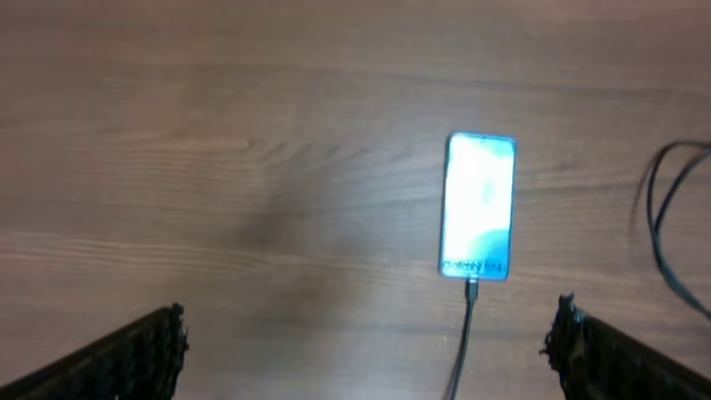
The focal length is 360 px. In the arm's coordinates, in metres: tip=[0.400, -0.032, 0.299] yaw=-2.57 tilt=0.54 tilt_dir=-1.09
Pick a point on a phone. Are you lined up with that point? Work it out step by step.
Phone: pixel (480, 170)
Spot straight below the gripper: (340, 254)
Error right in the image: about 0.154 m
Error up in the image: about 0.094 m
Image right, in the arm's axes = (cos(yaw), sin(yaw)) = (cos(-2.57), sin(-2.57)) = (-0.841, -0.541)
Image up, in the arm's axes = (-sin(yaw), cos(yaw)) = (0.541, -0.841)
Move = error right * image right + error up * image up = 0.154 * (-0.841, -0.541) + 0.094 * (0.541, -0.841) = (-0.079, -0.162) m
Goal = tip + move = (0.400, -0.032) + (-0.079, -0.162) = (0.321, -0.194) m
Distance to move = sqrt((-0.079)^2 + (-0.162)^2) = 0.180 m
Lined up (within 0.02 m)? 0.180 >= 0.02, so no
